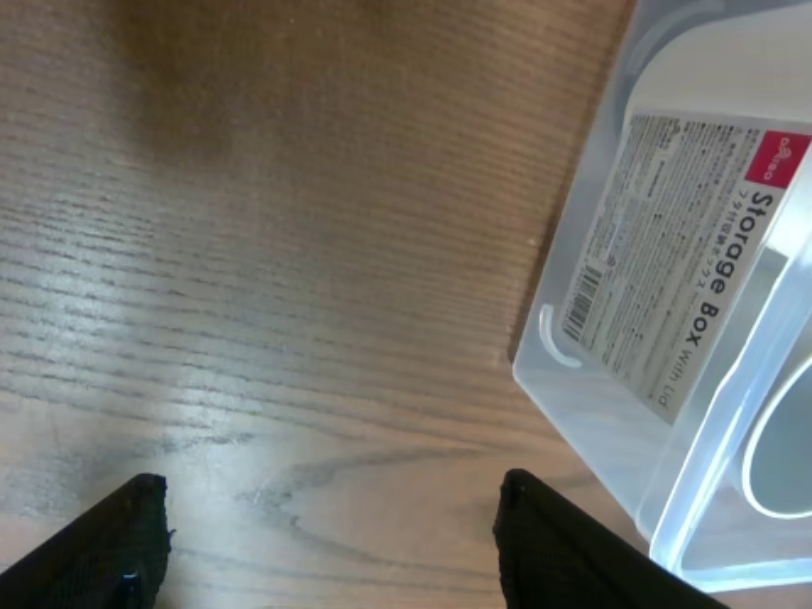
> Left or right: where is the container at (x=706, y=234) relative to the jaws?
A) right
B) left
A
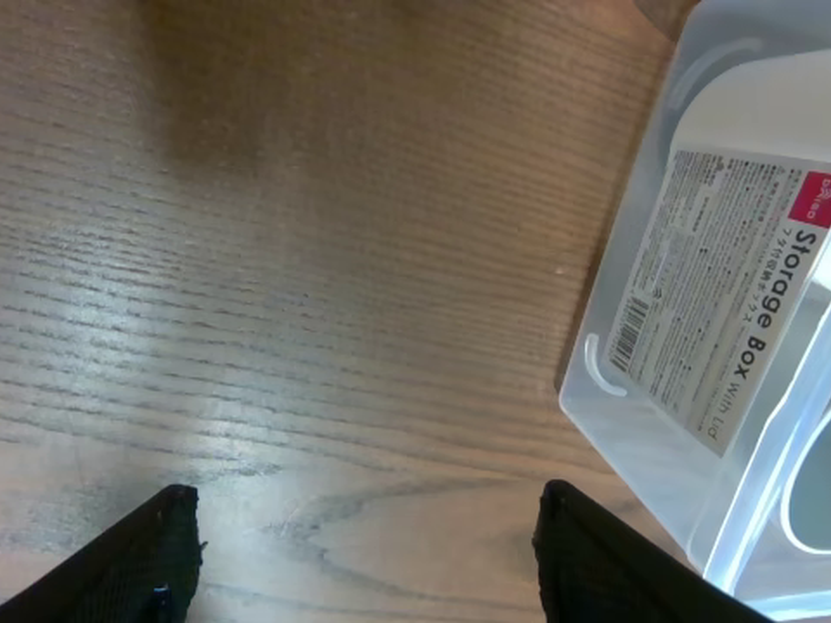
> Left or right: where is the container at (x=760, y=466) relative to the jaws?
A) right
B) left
A
